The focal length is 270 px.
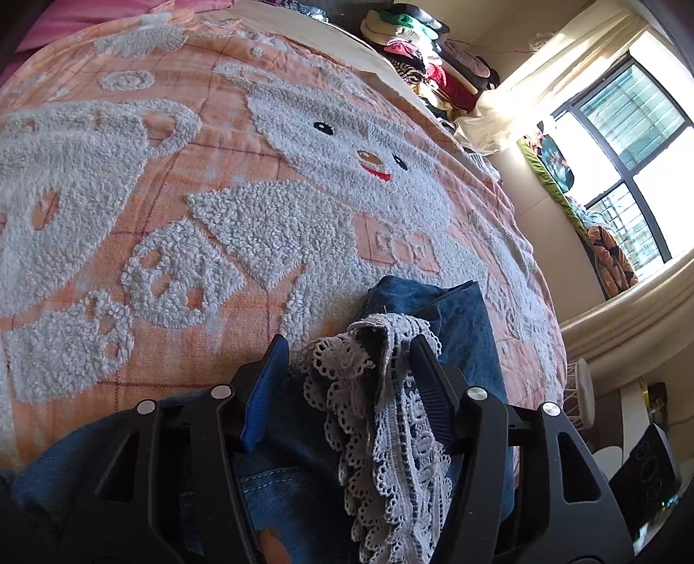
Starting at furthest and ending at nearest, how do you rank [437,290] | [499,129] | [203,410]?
[499,129] → [437,290] → [203,410]

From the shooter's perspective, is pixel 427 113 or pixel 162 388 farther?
pixel 427 113

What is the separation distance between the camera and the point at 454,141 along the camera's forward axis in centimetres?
52.4

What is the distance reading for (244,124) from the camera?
18.4 cm

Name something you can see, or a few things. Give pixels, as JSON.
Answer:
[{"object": "white stool", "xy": [580, 390]}, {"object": "window", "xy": [625, 143]}]

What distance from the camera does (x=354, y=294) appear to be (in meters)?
0.173

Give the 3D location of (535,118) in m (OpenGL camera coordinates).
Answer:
(1.391, 1.163, -1.326)

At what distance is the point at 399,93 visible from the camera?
20.20 inches

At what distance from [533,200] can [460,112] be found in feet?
2.626

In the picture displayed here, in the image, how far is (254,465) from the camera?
0.294 feet

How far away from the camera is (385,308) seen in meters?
0.152

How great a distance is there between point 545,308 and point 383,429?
0.529m

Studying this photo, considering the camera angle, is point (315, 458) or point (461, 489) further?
point (315, 458)

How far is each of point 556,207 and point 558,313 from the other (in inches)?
27.11

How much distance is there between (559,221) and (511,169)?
0.508 metres

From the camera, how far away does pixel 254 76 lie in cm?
24.8

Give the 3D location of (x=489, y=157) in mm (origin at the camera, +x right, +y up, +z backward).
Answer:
(1021, 855, -1577)

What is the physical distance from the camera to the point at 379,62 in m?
0.840
